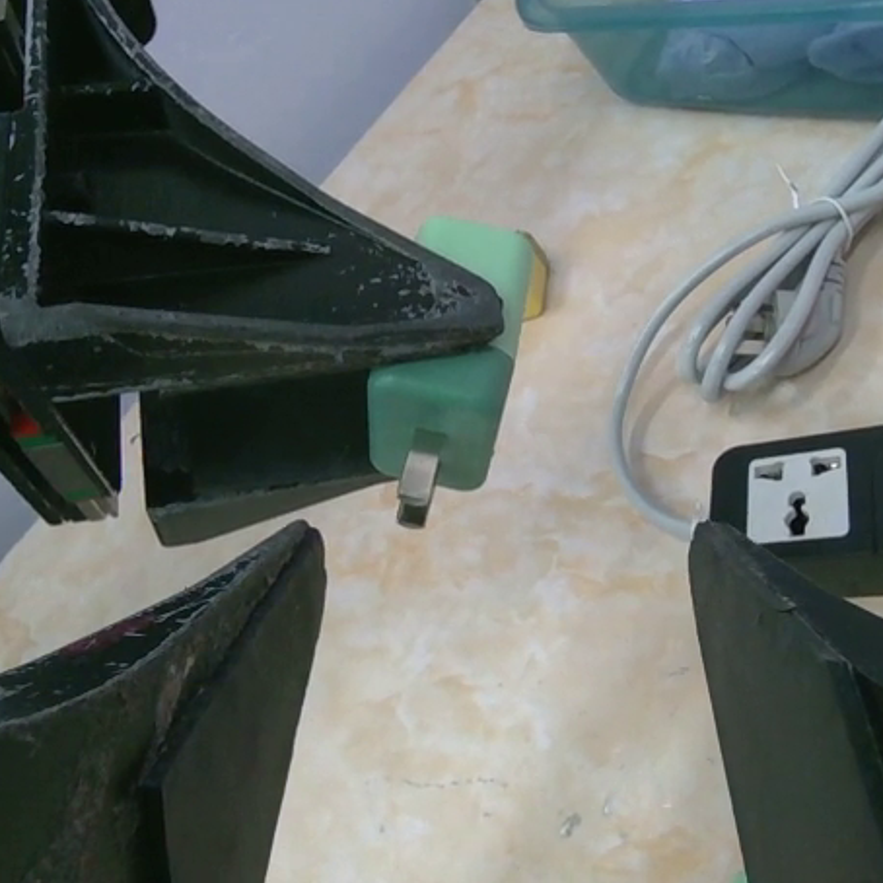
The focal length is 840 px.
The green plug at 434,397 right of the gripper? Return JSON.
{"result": false}

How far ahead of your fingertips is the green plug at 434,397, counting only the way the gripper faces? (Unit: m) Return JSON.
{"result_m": 0.027}

